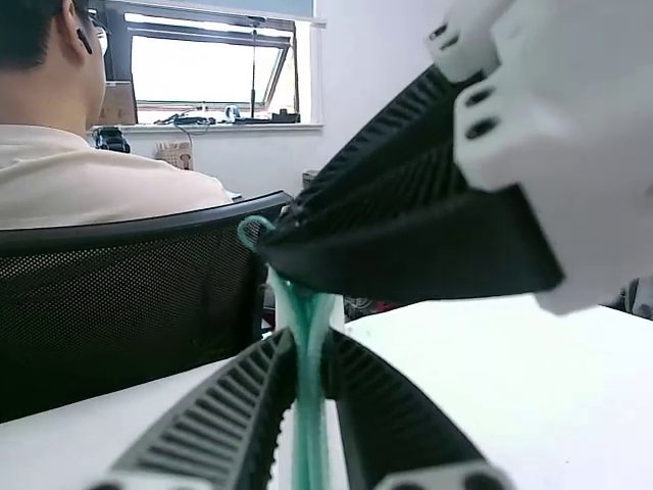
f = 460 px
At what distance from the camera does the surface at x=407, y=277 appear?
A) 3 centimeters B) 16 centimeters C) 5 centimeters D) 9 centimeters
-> D) 9 centimeters
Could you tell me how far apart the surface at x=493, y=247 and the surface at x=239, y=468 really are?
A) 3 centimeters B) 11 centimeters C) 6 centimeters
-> C) 6 centimeters
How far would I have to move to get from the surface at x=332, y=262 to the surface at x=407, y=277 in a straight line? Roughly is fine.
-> 2 centimeters.
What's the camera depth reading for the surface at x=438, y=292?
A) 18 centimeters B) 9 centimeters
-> B) 9 centimeters
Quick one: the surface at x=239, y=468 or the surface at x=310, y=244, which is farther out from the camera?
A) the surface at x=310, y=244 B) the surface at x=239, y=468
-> A) the surface at x=310, y=244
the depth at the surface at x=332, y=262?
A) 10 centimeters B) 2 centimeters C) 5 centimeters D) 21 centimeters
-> A) 10 centimeters
